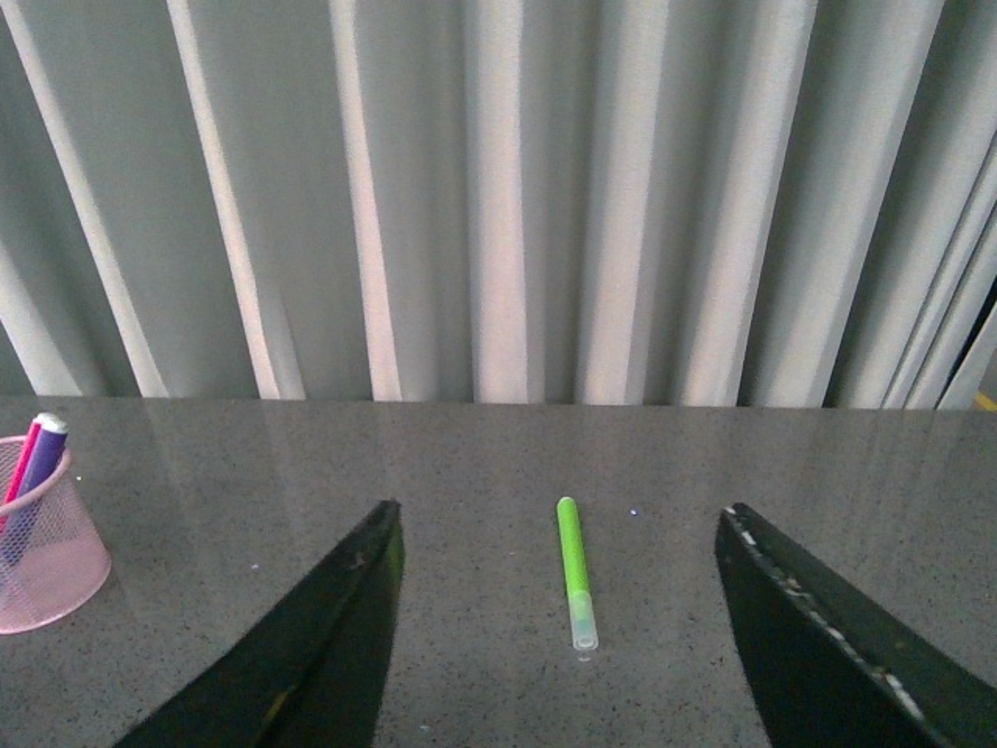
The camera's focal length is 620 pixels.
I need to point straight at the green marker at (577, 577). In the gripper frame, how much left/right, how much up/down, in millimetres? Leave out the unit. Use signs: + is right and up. (45, -263)
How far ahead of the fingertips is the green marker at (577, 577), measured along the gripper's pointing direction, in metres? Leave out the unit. 0.229
